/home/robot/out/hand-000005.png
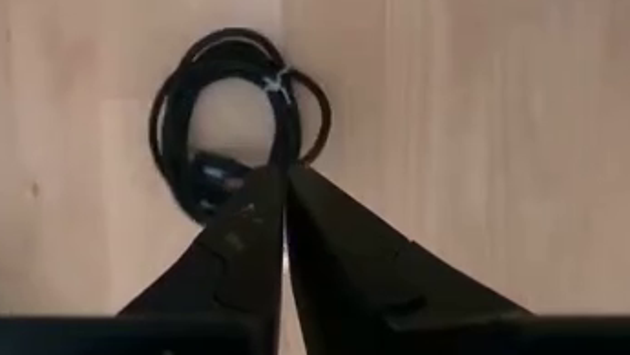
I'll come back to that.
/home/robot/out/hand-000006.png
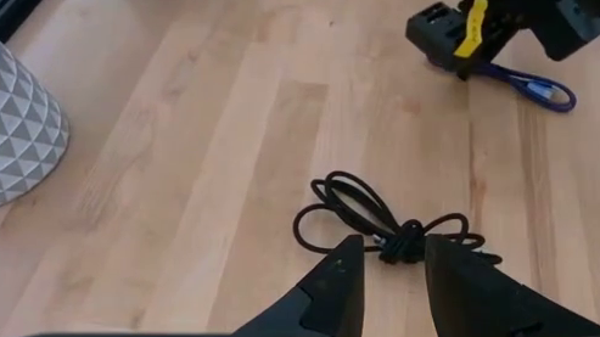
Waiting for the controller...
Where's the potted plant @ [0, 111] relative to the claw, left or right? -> left
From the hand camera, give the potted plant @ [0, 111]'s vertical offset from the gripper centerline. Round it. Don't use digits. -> up by one centimetre
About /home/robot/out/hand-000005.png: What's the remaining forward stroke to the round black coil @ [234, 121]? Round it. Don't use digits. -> eighteen centimetres
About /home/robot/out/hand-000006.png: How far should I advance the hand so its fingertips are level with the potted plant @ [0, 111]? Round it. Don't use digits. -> nineteen centimetres
